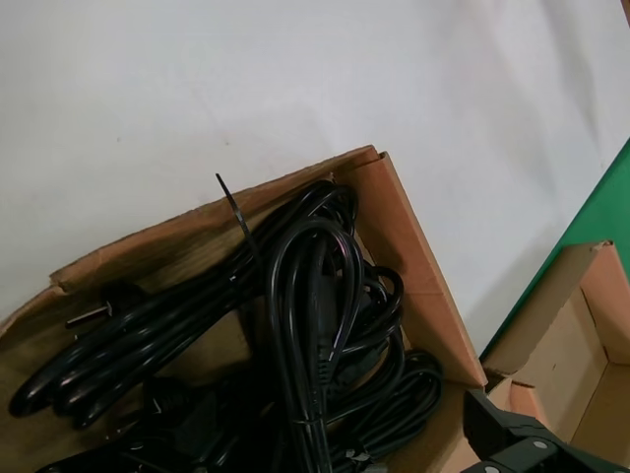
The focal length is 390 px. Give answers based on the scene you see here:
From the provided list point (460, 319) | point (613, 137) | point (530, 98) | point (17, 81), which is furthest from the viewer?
point (613, 137)

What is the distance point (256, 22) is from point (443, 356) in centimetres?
26.7

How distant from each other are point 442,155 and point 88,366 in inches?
12.37

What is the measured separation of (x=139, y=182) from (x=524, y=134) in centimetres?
41.8

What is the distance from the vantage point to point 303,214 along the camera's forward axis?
8.99 inches

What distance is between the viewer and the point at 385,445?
0.781 feet

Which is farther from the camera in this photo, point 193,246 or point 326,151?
point 326,151

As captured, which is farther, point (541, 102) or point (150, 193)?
point (541, 102)

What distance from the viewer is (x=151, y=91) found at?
21.6cm

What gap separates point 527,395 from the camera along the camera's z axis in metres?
0.305

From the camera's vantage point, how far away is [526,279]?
40.9cm

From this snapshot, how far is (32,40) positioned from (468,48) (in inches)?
14.77

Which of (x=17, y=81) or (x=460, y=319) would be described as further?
(x=460, y=319)

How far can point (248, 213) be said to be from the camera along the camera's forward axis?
0.221m

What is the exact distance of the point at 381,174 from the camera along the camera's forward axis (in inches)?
9.45

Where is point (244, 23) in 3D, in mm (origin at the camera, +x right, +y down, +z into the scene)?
(-48, -143, 254)

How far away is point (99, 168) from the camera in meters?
0.198

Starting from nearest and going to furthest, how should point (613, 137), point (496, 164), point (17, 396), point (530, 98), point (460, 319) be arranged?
point (17, 396) < point (460, 319) < point (496, 164) < point (530, 98) < point (613, 137)

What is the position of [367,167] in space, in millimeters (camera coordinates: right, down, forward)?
(32, -46, 244)

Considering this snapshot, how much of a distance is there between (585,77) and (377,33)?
1.375 feet

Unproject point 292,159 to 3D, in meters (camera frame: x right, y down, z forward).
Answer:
(-0.017, -0.055, 0.264)

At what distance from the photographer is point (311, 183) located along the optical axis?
0.246 metres

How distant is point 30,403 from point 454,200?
1.092ft
